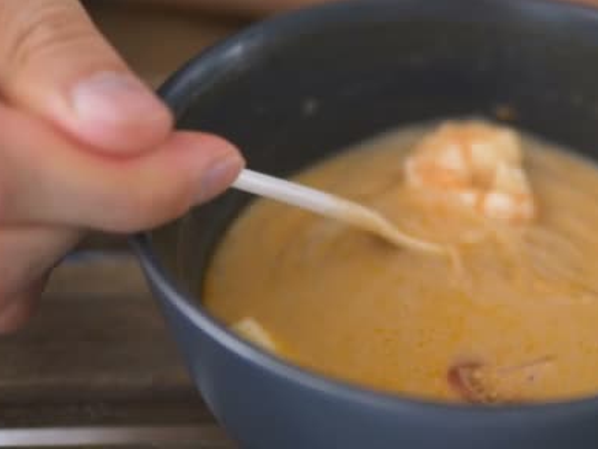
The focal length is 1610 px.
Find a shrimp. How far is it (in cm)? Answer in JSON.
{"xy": [474, 169], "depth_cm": 39.1}
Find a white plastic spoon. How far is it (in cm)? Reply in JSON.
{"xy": [331, 208], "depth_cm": 35.6}
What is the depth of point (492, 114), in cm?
41.5
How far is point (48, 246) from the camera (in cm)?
30.8
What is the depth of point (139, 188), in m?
0.299
